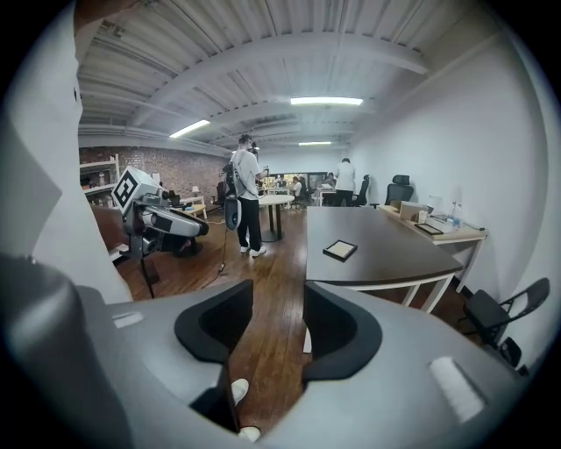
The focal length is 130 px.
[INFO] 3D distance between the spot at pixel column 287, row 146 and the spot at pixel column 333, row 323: 4.92m
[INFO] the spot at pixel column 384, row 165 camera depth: 2.18m
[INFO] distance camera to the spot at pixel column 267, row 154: 4.32m
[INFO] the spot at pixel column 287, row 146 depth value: 4.22m
